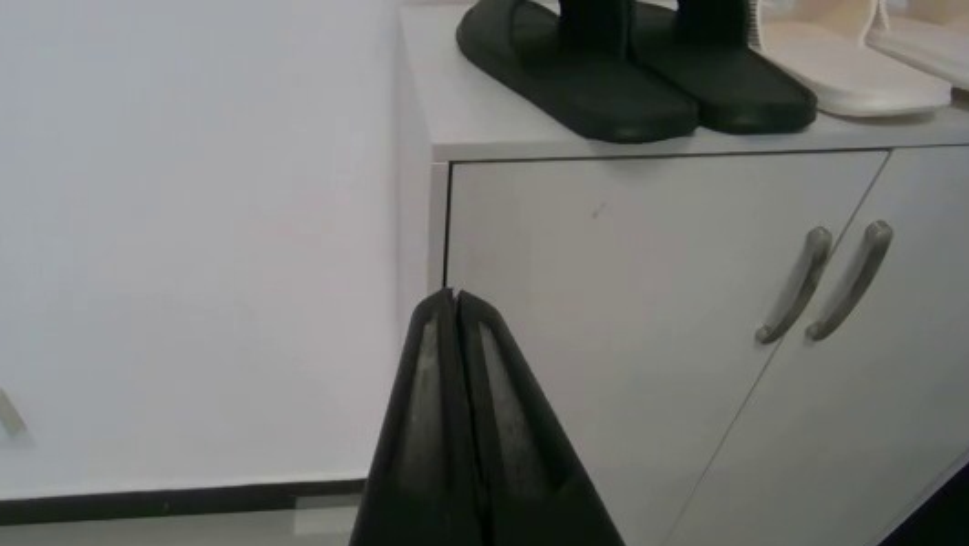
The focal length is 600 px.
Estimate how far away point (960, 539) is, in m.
0.664
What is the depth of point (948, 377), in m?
0.451
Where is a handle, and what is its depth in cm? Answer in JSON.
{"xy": [820, 238], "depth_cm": 33.9}
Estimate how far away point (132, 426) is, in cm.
78.8
